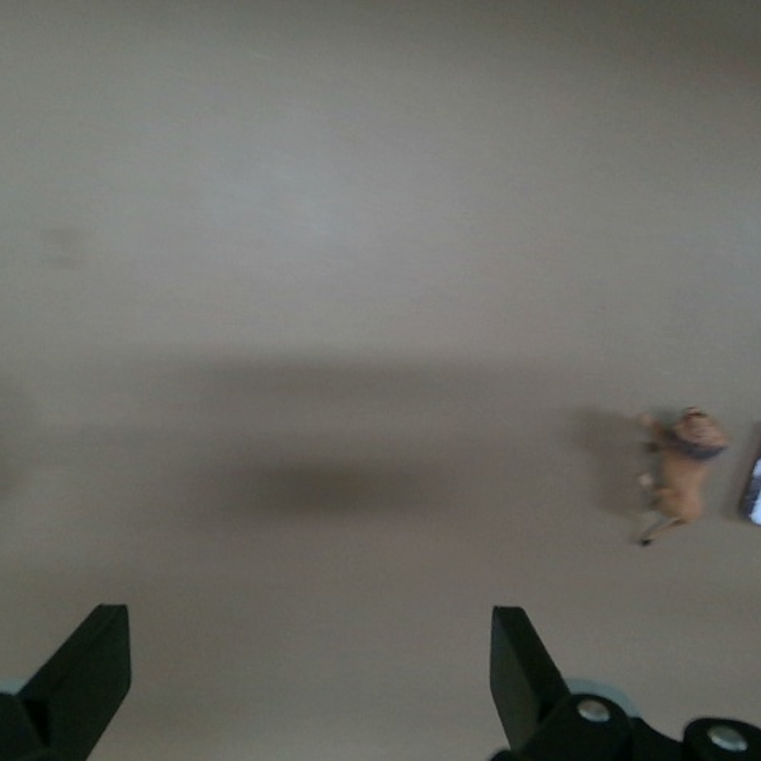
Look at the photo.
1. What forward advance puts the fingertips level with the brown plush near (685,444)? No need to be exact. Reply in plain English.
The approach-axis offset between the TCP and the brown plush near (685,444) is 0.27 m.
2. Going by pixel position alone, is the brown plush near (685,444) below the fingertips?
No.
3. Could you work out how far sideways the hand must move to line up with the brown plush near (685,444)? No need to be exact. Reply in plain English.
The horizontal offset in the image from the tool tip to the brown plush near (685,444) is 0.25 m to the right.
